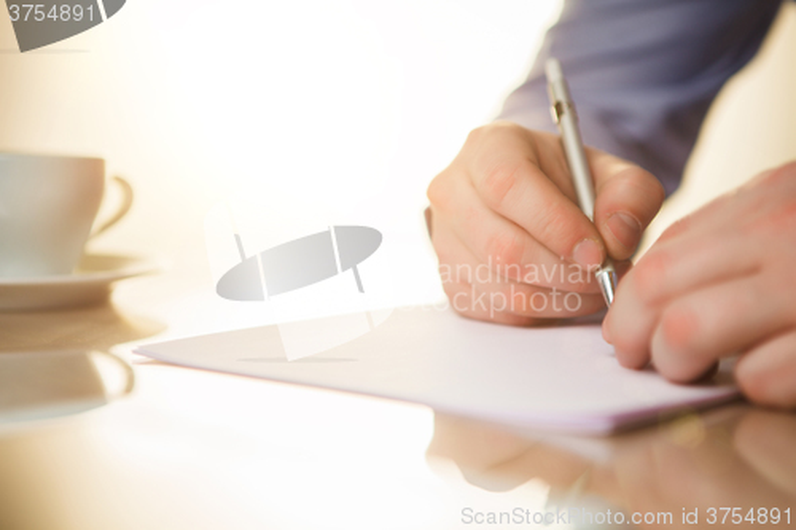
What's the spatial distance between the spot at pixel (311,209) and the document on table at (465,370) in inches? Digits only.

6.4

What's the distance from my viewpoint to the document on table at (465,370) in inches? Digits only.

15.3

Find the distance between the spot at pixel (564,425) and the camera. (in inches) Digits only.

13.0

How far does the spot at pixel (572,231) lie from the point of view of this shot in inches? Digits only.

17.9

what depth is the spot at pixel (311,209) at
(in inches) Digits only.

20.1

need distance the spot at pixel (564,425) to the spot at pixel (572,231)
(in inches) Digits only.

5.8

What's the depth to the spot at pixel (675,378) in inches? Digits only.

14.1

